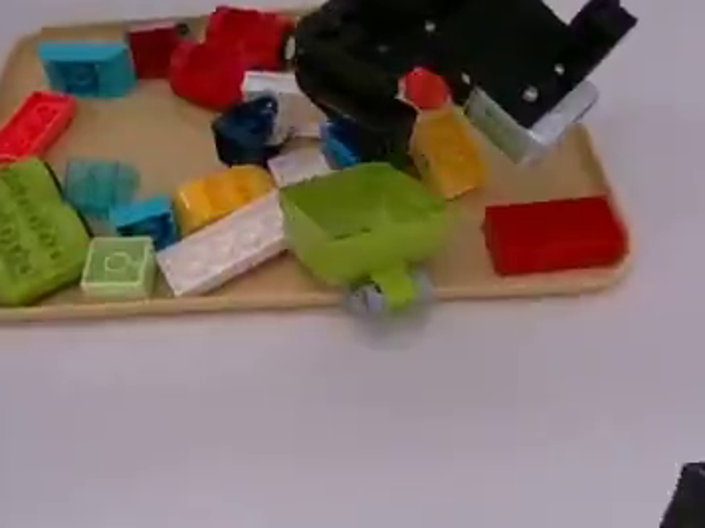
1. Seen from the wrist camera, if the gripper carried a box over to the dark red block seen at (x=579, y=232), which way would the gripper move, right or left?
Right
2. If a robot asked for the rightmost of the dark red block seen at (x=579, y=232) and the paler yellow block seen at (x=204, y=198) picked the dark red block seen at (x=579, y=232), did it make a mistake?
No
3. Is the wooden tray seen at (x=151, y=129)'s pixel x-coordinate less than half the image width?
Yes
